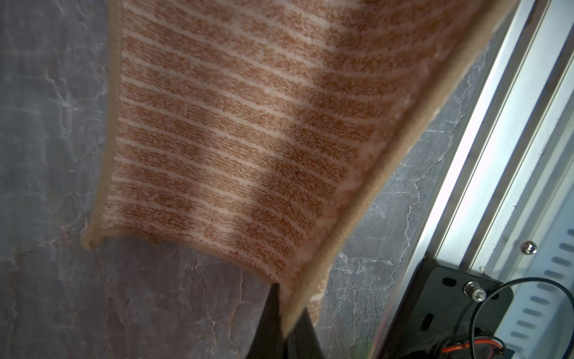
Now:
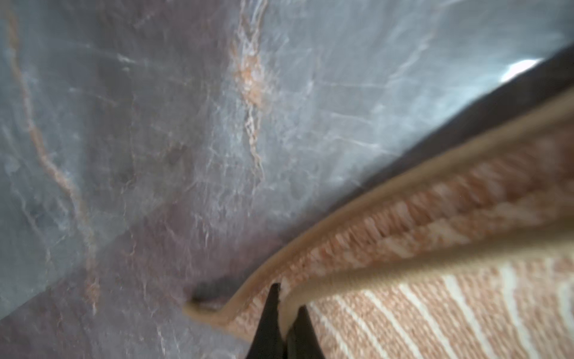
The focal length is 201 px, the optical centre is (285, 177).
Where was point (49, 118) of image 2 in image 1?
out of view
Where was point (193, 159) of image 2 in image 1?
out of view
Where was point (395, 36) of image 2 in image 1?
out of view
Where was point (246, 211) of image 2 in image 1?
out of view
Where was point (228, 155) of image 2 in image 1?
out of view
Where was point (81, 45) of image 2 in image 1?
out of view
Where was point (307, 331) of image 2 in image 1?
on the gripper
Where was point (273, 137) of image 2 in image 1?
out of view
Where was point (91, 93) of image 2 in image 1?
out of view
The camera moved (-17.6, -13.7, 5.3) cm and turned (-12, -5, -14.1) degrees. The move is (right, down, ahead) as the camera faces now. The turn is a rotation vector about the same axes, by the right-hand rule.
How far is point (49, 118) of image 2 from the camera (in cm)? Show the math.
In image 1: out of view, so can't triangulate
Depth ≈ 9.2 cm
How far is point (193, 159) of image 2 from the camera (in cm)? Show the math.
In image 1: out of view, so can't triangulate
Depth ≈ 8.7 cm
